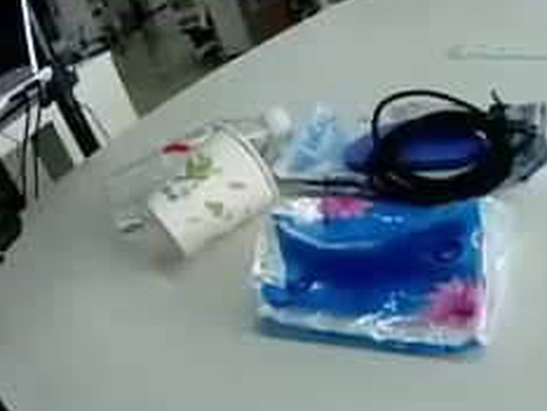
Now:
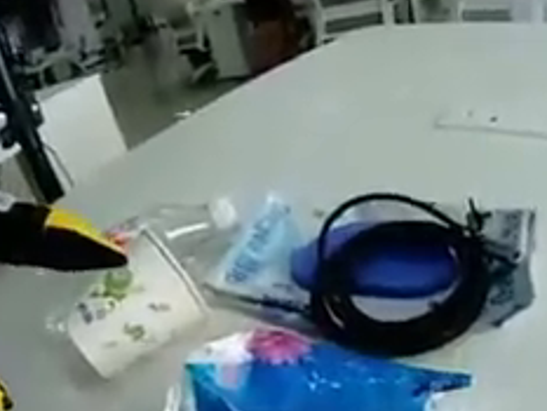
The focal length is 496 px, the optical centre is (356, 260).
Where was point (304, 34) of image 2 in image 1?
[305, 6]
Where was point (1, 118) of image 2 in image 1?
[47, 71]
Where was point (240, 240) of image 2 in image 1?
[296, 142]
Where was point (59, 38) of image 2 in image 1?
[58, 29]
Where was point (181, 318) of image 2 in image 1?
[255, 196]
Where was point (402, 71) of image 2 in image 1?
[415, 19]
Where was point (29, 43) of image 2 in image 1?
hidden
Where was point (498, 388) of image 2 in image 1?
[531, 221]
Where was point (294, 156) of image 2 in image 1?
[328, 87]
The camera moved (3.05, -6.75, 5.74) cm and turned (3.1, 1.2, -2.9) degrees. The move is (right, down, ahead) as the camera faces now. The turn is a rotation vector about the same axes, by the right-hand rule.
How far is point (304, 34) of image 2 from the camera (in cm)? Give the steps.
Same point in image 1: (305, 6)
Lens distortion: too large to triangulate
Depth by eye ≈ 344.2 cm
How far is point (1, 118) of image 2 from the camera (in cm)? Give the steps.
Same point in image 1: (47, 71)
Lens distortion: too large to triangulate
Depth by eye ≈ 47.5 cm
